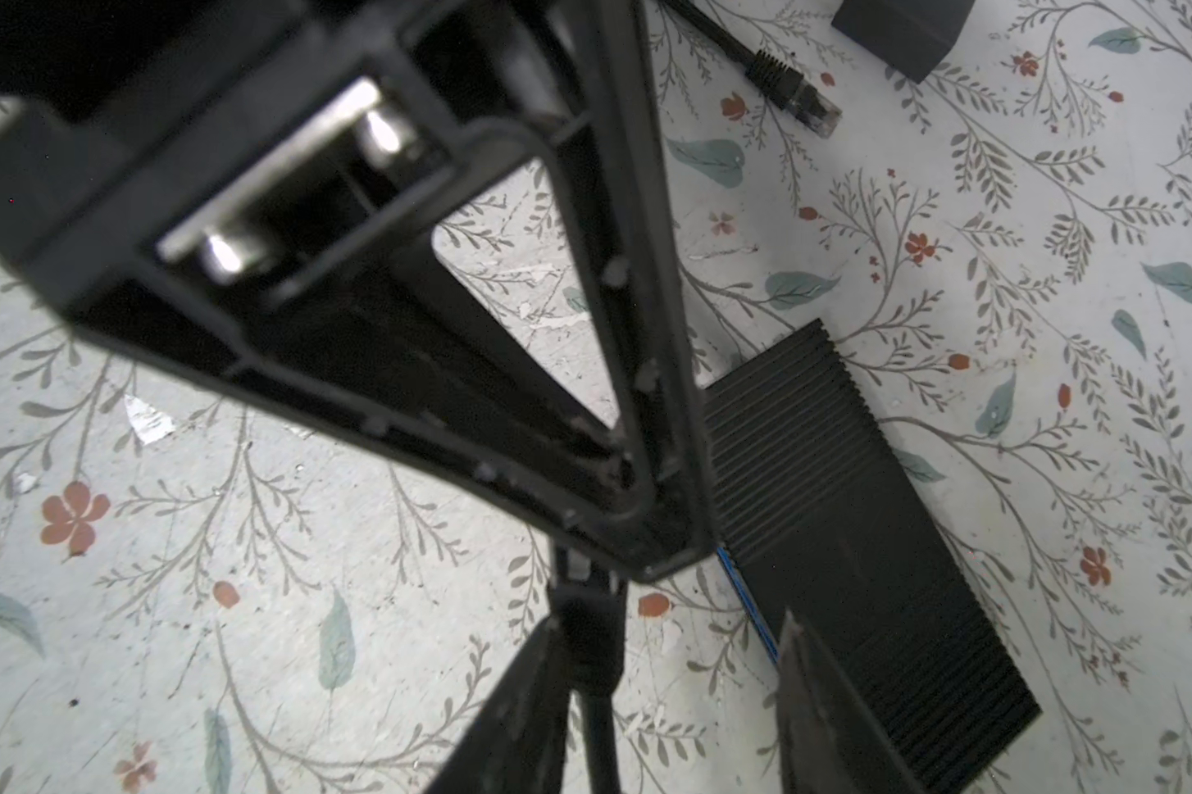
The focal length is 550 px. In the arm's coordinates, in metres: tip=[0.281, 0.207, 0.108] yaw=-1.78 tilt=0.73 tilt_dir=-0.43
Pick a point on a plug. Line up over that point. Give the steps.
Plug: at (909, 1)
Where the gripper would land: (613, 564)
Offset right in the picture ~ 0.116 m
Offset up in the picture ~ 0.207 m
Picture right, in the arm's axes = (cos(yaw), sin(yaw)) = (cos(-1.78), sin(-1.78)) = (-0.208, -0.978)
Picture up, in the arm's axes = (-sin(yaw), cos(yaw)) = (0.978, -0.208)
Move = offset right * picture right + offset up * picture up = 0.116 * (-0.208, -0.978) + 0.207 * (0.978, -0.208) = (0.178, -0.157) m
Goal = tip + move = (0.281, 0.207) + (0.178, -0.157) = (0.459, 0.050) m
Distance to move = sqrt(0.178**2 + (-0.157)**2) = 0.237 m
Lined up before the move (within 0.02 m)? 0.237 >= 0.02, so no
